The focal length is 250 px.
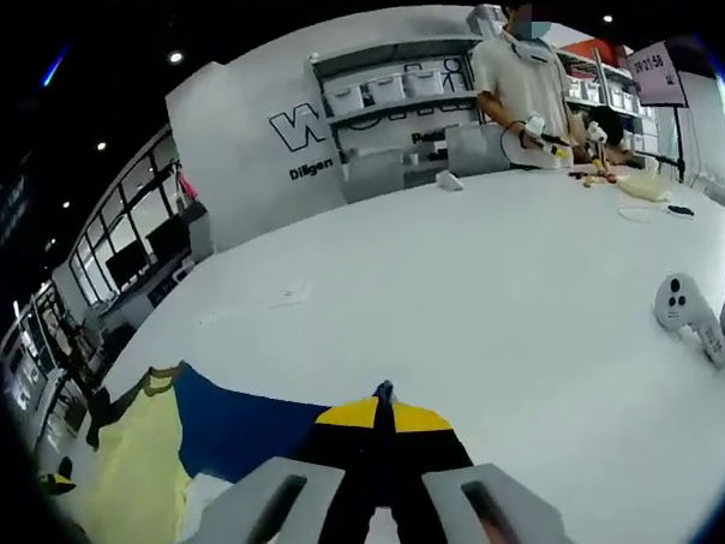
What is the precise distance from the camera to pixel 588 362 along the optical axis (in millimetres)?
143

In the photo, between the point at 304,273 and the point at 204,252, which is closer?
the point at 304,273

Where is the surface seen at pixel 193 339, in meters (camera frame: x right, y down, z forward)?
(-0.324, 0.122, 0.393)

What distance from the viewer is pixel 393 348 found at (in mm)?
246

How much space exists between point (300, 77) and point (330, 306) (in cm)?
266.5

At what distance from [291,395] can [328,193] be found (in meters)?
2.516

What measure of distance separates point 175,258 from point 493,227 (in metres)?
2.607

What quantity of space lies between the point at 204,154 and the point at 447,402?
3021mm

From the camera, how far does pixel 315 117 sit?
2.184 meters

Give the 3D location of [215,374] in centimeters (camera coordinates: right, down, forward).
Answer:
(-20.7, 13.7, 28.8)

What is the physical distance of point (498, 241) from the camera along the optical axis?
36.7 cm

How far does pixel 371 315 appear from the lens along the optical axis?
307 mm

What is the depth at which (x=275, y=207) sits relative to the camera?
254.9cm

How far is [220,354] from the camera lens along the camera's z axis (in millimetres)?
325

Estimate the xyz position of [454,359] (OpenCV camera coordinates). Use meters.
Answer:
(0.082, 0.079, 0.209)

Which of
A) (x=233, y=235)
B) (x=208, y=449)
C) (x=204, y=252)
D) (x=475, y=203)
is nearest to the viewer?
(x=208, y=449)

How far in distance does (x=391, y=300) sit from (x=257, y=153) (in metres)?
2.603

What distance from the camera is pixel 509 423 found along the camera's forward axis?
137 mm

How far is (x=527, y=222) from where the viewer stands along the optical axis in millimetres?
398

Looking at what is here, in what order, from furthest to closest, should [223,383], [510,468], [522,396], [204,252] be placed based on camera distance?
1. [204,252]
2. [223,383]
3. [522,396]
4. [510,468]

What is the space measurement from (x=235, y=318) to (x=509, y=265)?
44.9 centimetres

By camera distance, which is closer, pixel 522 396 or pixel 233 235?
pixel 522 396
